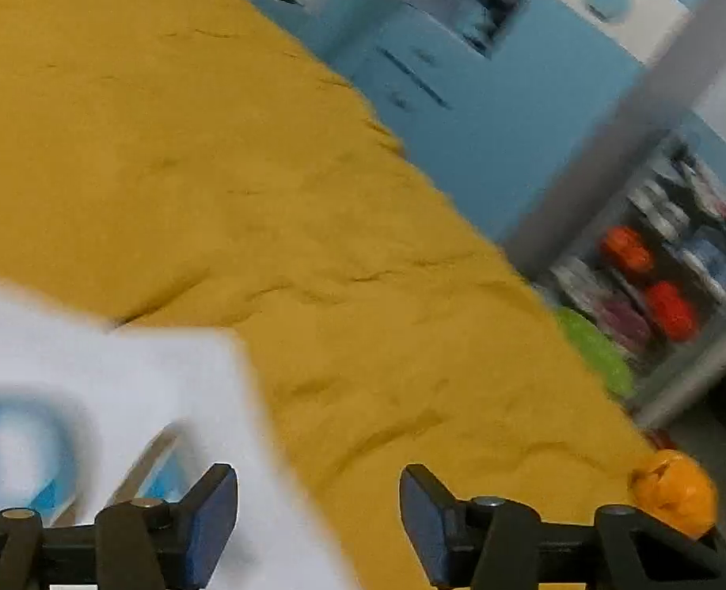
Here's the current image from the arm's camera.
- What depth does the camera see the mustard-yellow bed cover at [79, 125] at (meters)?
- Its depth is about 0.486 meters.
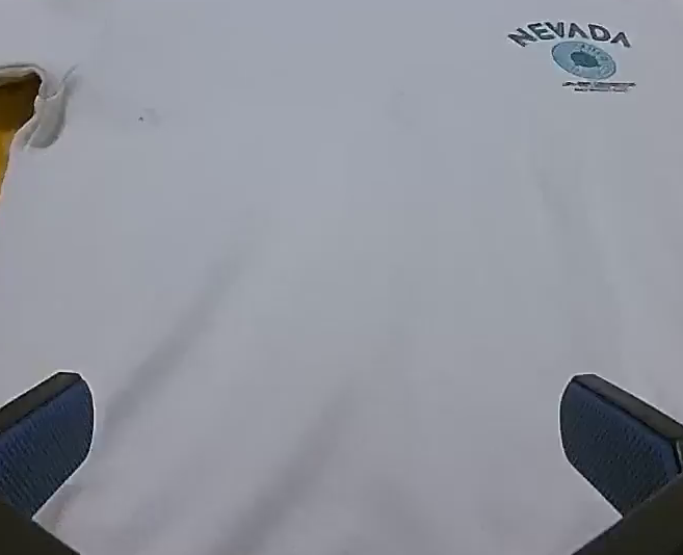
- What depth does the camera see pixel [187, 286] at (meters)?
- Its depth is about 0.390 meters.
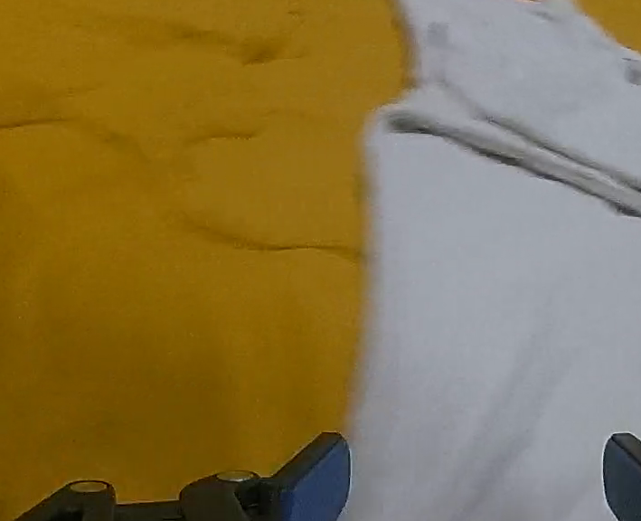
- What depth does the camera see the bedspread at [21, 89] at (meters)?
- Its depth is about 0.319 meters.
